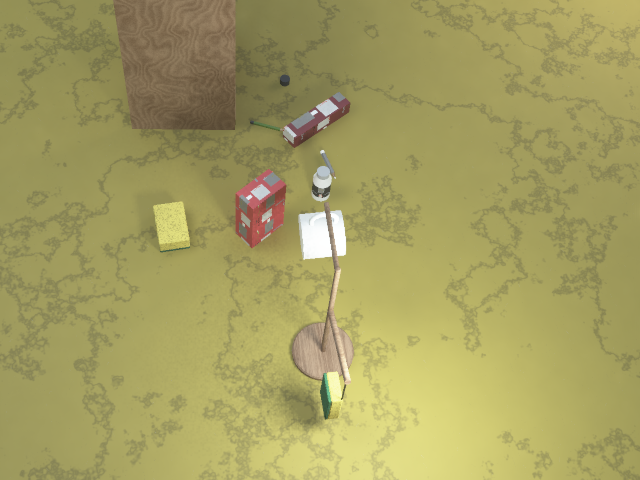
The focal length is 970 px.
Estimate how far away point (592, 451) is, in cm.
202.7
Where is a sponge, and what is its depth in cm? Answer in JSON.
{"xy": [331, 395], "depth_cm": 186.5}
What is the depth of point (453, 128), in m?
2.443
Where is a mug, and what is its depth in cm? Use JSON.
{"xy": [320, 235], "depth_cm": 190.5}
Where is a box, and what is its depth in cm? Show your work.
Position in the image: (316, 120)
Edges: (286, 139), (346, 100)
Span in the image = sqrt((346 - 286)**2 + (139 - 100)**2) = 72 px
Physical span ~ 18.7 cm
Distance from the camera = focal length * physical span / span in the image = 970 * 18.7 / 72 = 251.9 cm
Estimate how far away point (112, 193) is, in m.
2.267
